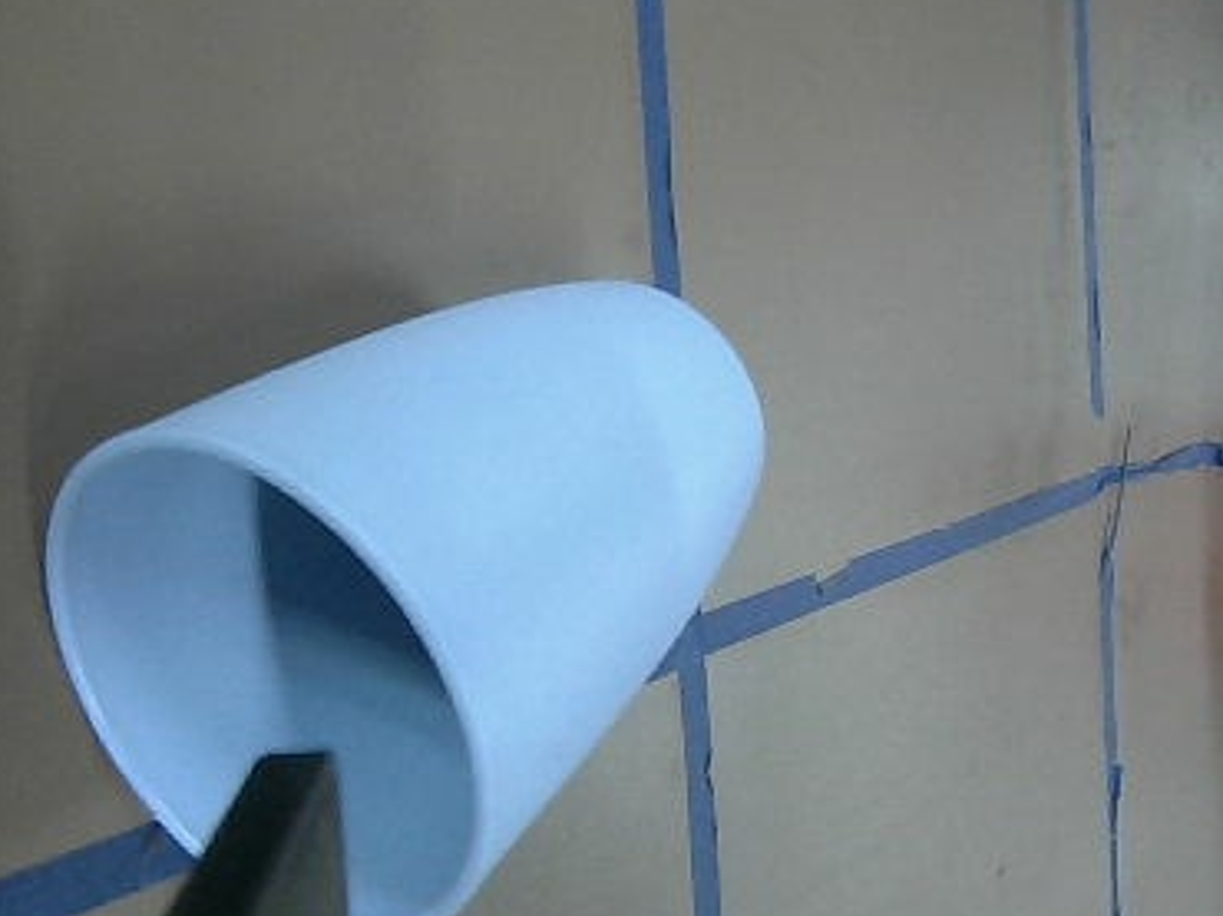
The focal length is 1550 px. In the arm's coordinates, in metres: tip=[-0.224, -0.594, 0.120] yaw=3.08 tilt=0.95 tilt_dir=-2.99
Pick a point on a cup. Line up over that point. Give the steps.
Cup: pixel (414, 553)
Where the gripper would land: (468, 708)
Offset right in the picture ≈ -0.002 m
Offset up in the picture ≈ 0.019 m
Picture right, in the arm's axes = (cos(yaw), sin(yaw)) = (cos(3.08), sin(3.08)) = (-0.998, 0.062)
Picture up, in the arm's axes = (-sin(yaw), cos(yaw)) = (-0.062, -0.998)
Move = offset right × picture right + offset up × picture up = -0.002 × (-0.998, 0.062) + 0.019 × (-0.062, -0.998) = (0.001, -0.019) m
Target = tip + move = (-0.224, -0.594) + (0.001, -0.019) = (-0.223, -0.613) m
Length of the move = √(0.001² + (-0.019)²) = 0.019 m
Lined up before moving (within 0.02 m)? 0.019 < 0.02, so yes
